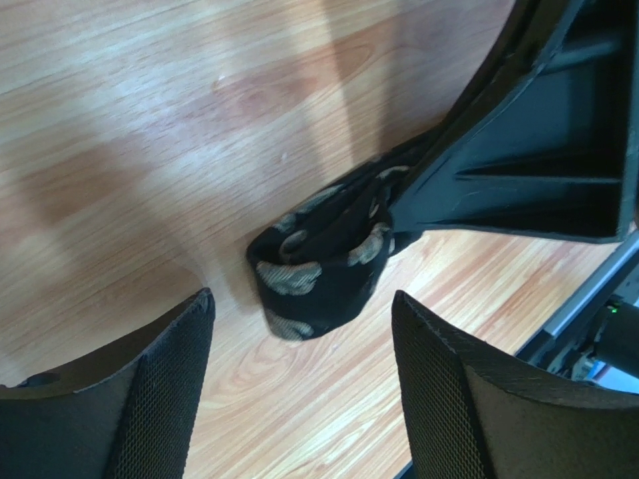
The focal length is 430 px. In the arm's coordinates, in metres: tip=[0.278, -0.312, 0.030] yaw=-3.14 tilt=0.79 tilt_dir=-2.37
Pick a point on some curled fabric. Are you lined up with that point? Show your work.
Curled fabric: pixel (319, 257)
Spot straight below the gripper: (300, 298)
Offset right in the picture ≈ 0.010 m
Offset up in the picture ≈ 0.013 m
Picture right, in the arm's axes = (cos(yaw), sin(yaw)) = (cos(-3.14), sin(-3.14)) = (-1.000, -0.002)
Picture up, in the arm's axes = (-sin(yaw), cos(yaw)) = (0.002, -1.000)
Move = offset right · picture right + offset up · picture up = 0.010 · (-1.000, -0.002) + 0.013 · (0.002, -1.000) = (-0.010, -0.013) m
Goal = tip + move = (0.278, -0.312) + (-0.010, -0.013) = (0.268, -0.325) m
Distance to move = √((-0.010)² + (-0.013)²) = 0.016 m
Lined up (within 0.02 m)? 0.016 < 0.02, so yes
